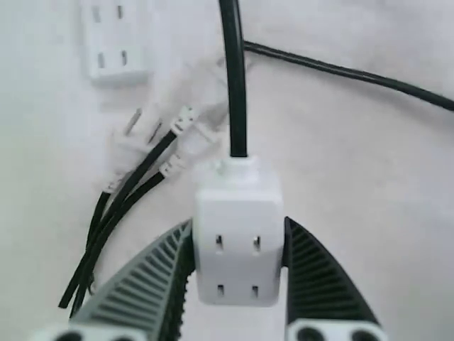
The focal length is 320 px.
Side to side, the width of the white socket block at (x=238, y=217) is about 1.2 in.
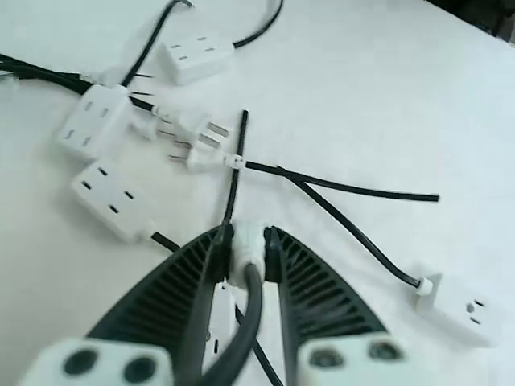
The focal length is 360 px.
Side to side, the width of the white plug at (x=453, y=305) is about 1.2 in.
